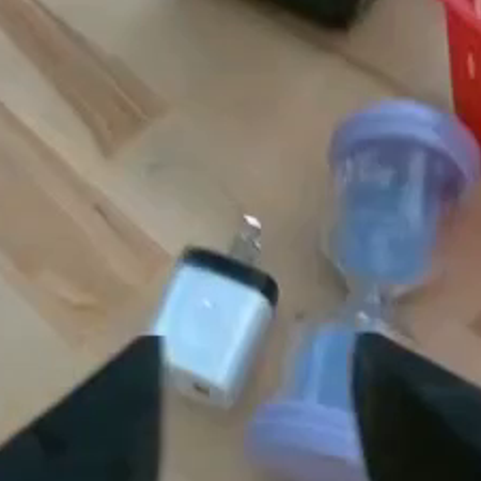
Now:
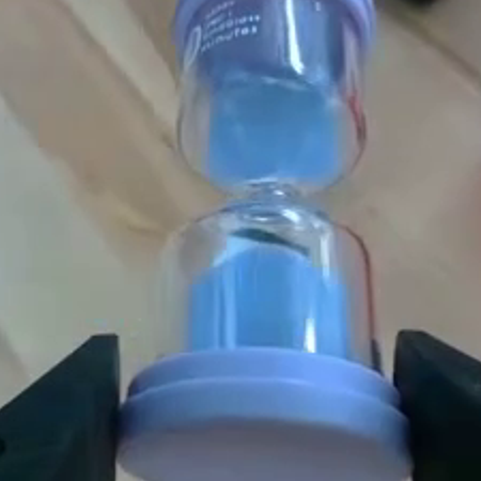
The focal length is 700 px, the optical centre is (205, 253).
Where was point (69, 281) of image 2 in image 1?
[10, 372]
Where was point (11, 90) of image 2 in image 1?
out of view
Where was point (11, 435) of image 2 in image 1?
on the gripper
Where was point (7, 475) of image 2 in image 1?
on the gripper
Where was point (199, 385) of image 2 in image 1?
moved
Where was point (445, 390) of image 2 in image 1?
on the gripper
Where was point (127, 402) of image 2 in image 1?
on the gripper
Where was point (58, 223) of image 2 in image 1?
out of view
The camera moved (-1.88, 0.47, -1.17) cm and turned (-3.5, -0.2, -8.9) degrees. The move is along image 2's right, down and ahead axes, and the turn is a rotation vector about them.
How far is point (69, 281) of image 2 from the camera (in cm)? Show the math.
Match in image 1: (10, 372)
Lens distortion: small
Corrected for the turn = (10, 372) rotated by (3.5, 0.2, 8.9) degrees = (1, 297)
Parallax in x = 1 - 69 = -68 px
Pixels from centre = 1 - 205 = -204 px
Depth = (focal length * move right - pixels from centre * move ahead) / parallax = (700 * (-1.88) - (-204) * (-1.17)) / (-68) = (-1316 - 238.68) / (-68) = -1554.68 / (-68) = 22.9 cm
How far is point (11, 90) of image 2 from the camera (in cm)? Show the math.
Match in image 1: out of view, so can't triangulate
Estimated depth ~ 26.3 cm
